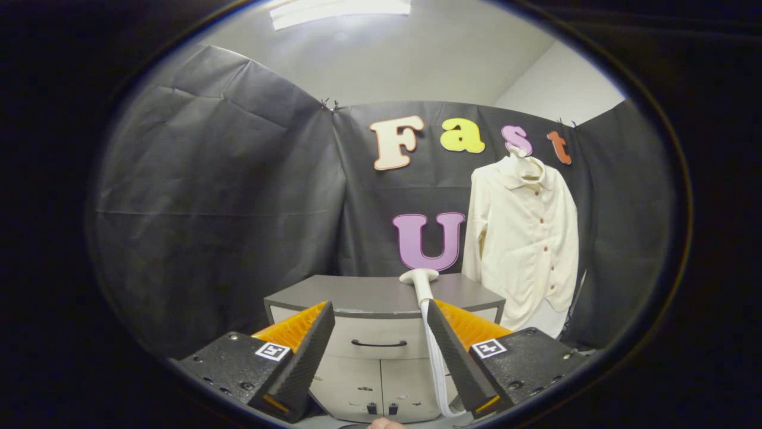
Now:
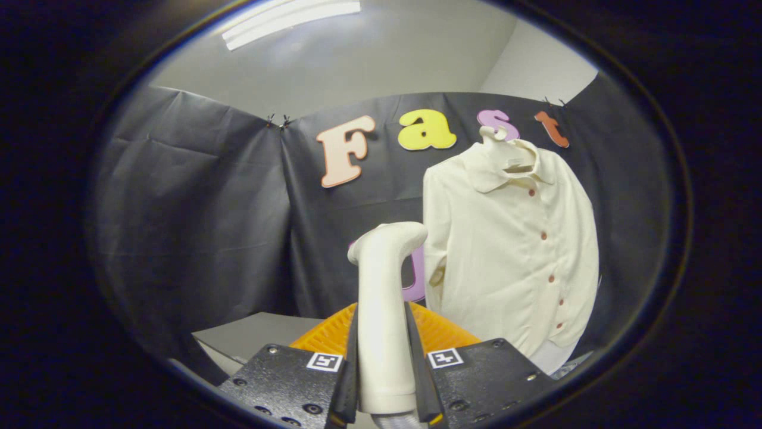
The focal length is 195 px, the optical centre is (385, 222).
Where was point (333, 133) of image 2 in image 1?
[385, 125]
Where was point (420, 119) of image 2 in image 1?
[458, 126]
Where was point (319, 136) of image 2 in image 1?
[372, 125]
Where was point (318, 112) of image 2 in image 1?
[367, 104]
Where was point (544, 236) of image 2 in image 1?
[541, 221]
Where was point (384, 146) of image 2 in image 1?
[428, 143]
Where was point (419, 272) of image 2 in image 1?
[448, 245]
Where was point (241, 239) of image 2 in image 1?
[304, 205]
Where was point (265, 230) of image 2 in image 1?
[324, 199]
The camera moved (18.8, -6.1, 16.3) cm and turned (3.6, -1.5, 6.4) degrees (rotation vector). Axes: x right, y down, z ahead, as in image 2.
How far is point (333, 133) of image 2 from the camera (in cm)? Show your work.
Match in image 1: (385, 125)
Lens distortion: too large to triangulate
Depth by eye ≈ 73.5 cm
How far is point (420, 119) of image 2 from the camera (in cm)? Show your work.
Match in image 1: (458, 126)
Lens distortion: too large to triangulate
Depth by eye ≈ 72.7 cm
